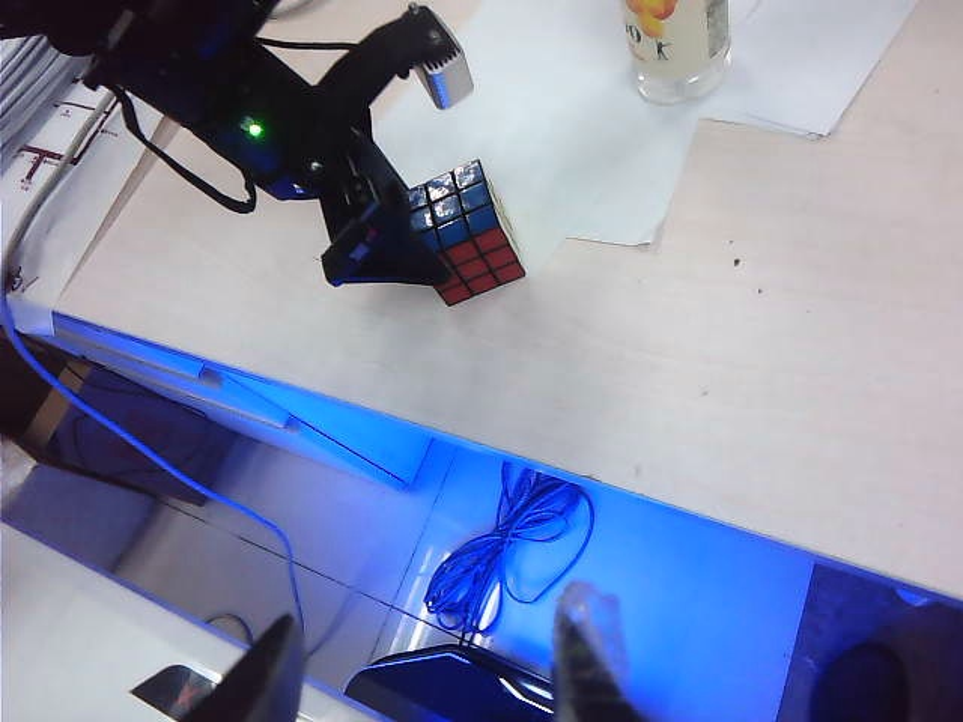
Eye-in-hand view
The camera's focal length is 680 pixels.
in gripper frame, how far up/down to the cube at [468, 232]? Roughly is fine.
down by 3 in
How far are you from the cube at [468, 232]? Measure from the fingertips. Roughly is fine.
13 in
